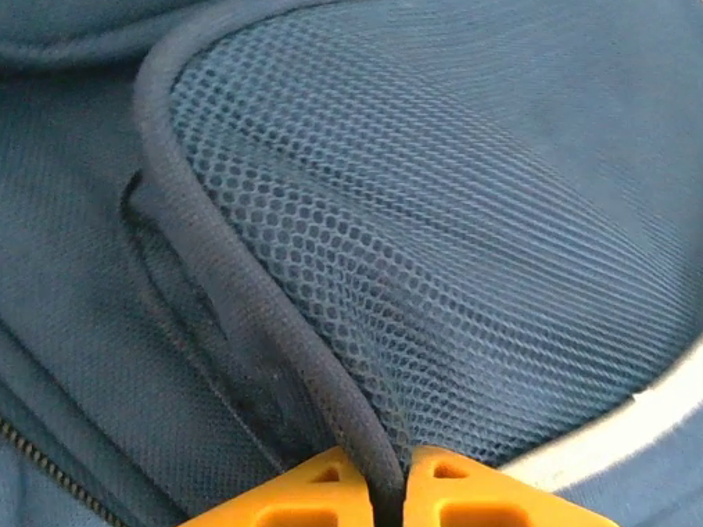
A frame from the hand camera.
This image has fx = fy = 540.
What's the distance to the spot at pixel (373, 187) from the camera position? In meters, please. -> 0.090 meters
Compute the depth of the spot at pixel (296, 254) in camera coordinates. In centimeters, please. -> 7.9 centimeters
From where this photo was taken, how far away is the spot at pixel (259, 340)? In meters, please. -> 0.082 meters
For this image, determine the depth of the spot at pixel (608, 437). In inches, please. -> 4.0 inches
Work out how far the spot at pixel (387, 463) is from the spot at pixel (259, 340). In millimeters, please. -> 26 millimeters
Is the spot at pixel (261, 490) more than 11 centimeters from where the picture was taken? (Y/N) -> N
